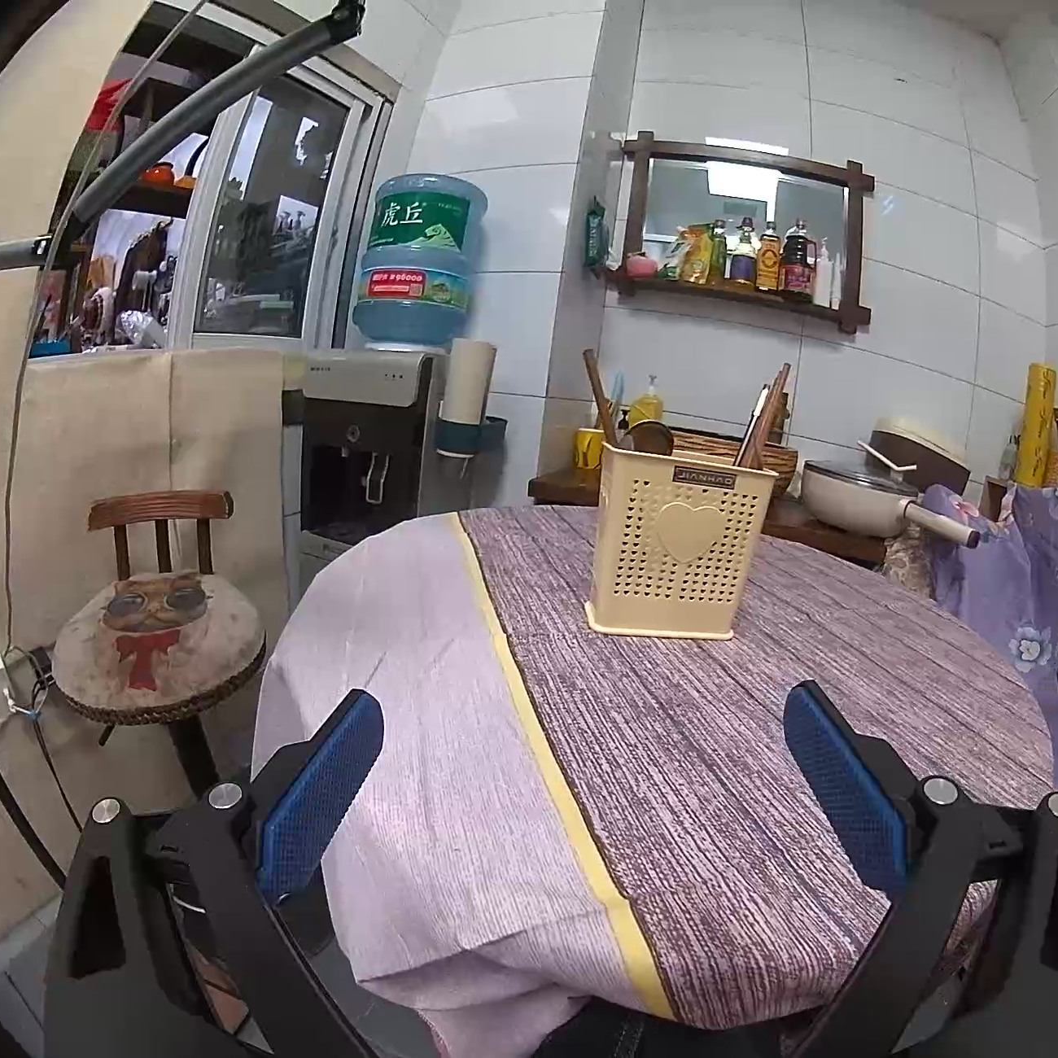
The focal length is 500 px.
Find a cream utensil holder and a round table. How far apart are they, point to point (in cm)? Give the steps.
Cream utensil holder: at (675, 554), depth ≈ 39.7 cm
Round table: at (744, 774), depth ≈ 25.7 cm
Offset in the image plane ≈ 12.7 cm
Depth offset = 39.7 - 25.7 = 14.0 cm
Distance = √(offset in the image plane² + depth offset²) = √(12.7² + 14.0²) = 18.9 cm
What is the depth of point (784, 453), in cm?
101.2
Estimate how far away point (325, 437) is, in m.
0.937
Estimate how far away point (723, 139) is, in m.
1.116
